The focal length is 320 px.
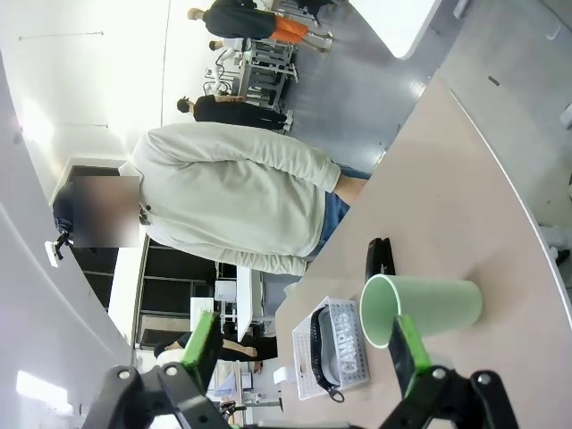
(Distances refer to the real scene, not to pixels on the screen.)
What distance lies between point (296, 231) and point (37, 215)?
2.288 metres

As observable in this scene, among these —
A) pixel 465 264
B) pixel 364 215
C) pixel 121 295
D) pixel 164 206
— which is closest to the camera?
pixel 465 264

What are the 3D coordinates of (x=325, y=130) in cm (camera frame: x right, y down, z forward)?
(40.8, -95.8, 325.3)

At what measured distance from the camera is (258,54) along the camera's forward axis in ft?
15.086

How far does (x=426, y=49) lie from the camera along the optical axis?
1673 millimetres

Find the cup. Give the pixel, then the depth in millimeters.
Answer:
[420,309], 330 millimeters

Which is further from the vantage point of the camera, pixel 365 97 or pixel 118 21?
pixel 118 21

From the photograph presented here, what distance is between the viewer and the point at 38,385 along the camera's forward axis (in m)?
1.843

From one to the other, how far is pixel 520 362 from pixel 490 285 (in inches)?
4.53

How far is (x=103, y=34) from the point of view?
3.497 m

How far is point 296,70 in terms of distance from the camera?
14.842 ft

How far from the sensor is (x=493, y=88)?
3.934ft

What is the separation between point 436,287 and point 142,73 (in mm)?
4995

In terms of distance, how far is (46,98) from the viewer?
3825 millimetres

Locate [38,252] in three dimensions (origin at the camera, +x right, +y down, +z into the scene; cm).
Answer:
(-202.3, 24.3, 207.6)

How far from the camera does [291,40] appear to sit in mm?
3380

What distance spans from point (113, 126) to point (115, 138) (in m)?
0.222

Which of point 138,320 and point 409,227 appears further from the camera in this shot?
point 138,320
